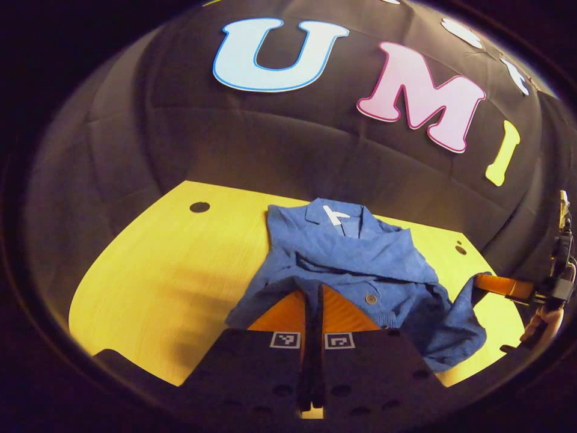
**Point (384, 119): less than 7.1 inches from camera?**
No.

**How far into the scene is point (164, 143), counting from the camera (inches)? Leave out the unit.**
17.3

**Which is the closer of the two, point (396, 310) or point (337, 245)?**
point (396, 310)

